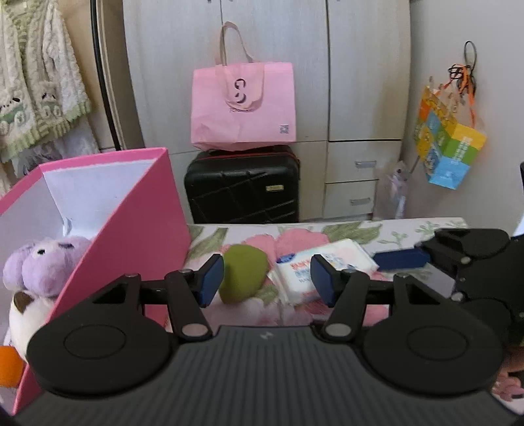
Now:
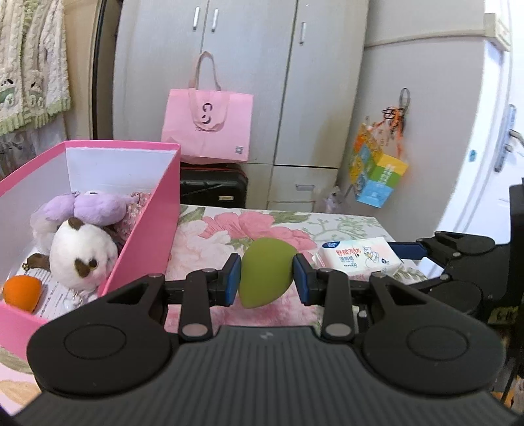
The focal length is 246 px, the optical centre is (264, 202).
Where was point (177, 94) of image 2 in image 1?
[202, 75]
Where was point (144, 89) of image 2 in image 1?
[166, 75]
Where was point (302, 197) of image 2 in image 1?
[364, 176]
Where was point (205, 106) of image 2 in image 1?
[237, 83]
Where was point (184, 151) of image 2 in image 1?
[219, 138]
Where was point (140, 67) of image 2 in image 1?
[156, 52]
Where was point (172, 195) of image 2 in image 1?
[156, 234]
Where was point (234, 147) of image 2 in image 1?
[278, 127]
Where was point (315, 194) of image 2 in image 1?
[378, 171]
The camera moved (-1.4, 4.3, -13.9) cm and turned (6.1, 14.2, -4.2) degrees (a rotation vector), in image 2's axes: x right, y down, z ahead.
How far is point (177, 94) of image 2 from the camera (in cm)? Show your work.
In image 1: (202, 75)
Lens distortion: too large to triangulate
Depth by eye ≈ 79.1 cm
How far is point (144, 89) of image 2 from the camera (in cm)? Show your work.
In image 1: (166, 75)
Lens distortion: too large to triangulate
Depth by eye ≈ 79.7 cm
